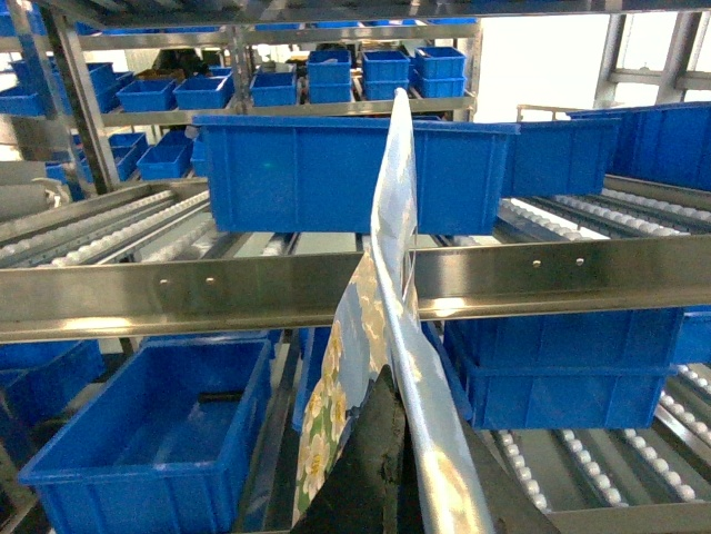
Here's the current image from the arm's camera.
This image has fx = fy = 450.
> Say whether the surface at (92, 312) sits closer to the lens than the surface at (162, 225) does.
Yep.
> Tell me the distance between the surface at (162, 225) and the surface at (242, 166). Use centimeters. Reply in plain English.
In the real scene, the surface at (162, 225) and the surface at (242, 166) are separated by 44.9 cm, point to point.
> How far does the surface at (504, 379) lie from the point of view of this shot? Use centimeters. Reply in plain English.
In camera coordinates, the surface at (504, 379) has a depth of 103.5 cm.
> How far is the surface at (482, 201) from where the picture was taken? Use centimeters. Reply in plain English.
In this image, the depth of the surface at (482, 201) is roughly 69.4 cm.
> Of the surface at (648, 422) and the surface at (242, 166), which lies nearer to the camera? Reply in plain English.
Comparing how far the surface at (648, 422) and the surface at (242, 166) are from the camera, the nearer is the surface at (242, 166).
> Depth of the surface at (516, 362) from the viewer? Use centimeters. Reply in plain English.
Looking through the camera, the surface at (516, 362) is about 102.1 cm away.
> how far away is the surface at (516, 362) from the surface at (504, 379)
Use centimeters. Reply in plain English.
The surface at (516, 362) lies at a distance from the surface at (504, 379) of about 5.1 cm.
